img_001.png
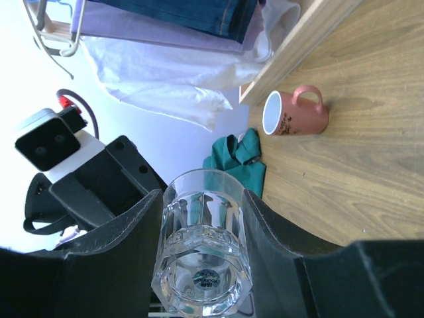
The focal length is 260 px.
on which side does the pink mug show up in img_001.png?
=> right
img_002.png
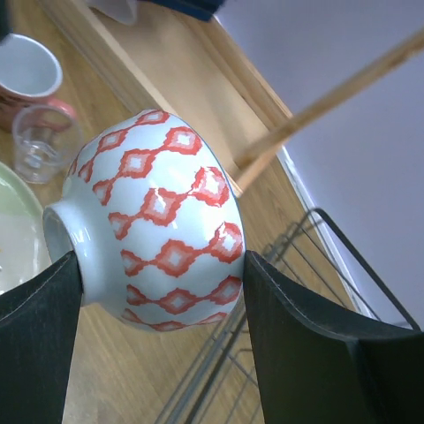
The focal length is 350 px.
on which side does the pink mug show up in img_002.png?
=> left
